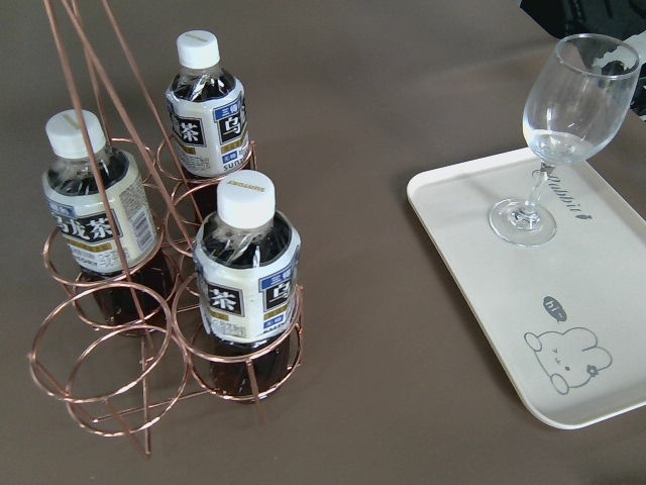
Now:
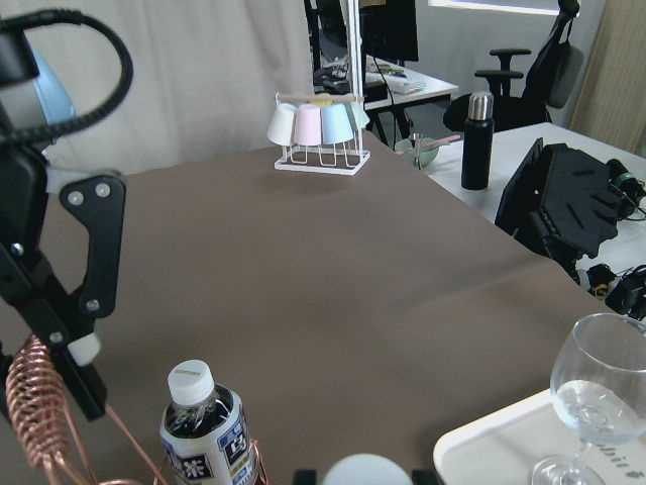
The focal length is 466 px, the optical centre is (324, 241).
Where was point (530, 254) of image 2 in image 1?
[546, 36]
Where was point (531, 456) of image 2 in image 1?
[495, 197]
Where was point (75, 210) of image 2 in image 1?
out of view
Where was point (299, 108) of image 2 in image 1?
out of view
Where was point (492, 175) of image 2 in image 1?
out of view
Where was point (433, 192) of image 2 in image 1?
out of view
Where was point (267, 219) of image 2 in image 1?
out of view
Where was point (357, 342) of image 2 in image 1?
[354, 99]
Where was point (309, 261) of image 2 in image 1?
[317, 25]
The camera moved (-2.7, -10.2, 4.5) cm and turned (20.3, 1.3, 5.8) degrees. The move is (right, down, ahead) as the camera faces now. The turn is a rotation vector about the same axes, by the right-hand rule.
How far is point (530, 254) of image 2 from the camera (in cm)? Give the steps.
Same point in image 1: (546, 36)
Lens distortion: small
Corrected for the turn = (546, 36) rotated by (-20.3, -1.3, -5.8) degrees = (502, 196)
Disparity in y = 196 - 254 = -58 px
Pixels from centre = 196 - 241 = -45 px
Depth = (focal length * move down - pixels from centre * move ahead) / disparity = (466 * (-10.2) - (-45) * 4.5) / (-58) = (-4753.2 - (-202.5)) / (-58) = -4550.7 / (-58) = 78.5 cm
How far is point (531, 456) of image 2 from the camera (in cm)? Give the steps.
Same point in image 1: (495, 197)
Lens distortion: small
Corrected for the turn = (495, 197) rotated by (-20.3, -1.3, -5.8) degrees = (490, 347)
Disparity in y = 347 - 456 = -109 px
Pixels from centre = 347 - 241 = 106 px
Depth = (focal length * move down - pixels from centre * move ahead) / disparity = (466 * (-10.2) - 106 * 4.5) / (-109) = (-4753.2 - 477) / (-109) = -5230.2 / (-109) = 48.0 cm
